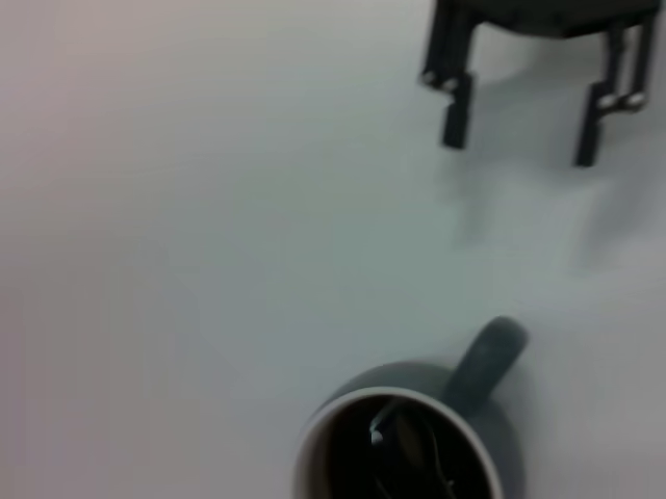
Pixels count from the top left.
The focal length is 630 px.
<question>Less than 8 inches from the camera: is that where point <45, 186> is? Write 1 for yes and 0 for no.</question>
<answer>0</answer>
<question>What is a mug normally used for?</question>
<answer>Holding drinks</answer>
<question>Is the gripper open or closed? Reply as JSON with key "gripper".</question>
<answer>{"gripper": "open"}</answer>
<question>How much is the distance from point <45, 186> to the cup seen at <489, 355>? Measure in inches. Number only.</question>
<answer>11.5</answer>
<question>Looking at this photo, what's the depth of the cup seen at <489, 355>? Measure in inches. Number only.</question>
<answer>9.5</answer>
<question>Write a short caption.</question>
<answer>A grey mug with a dark interior sits on a pale surface below an open black gripper.</answer>
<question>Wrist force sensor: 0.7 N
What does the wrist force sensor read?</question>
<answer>0.7 N</answer>
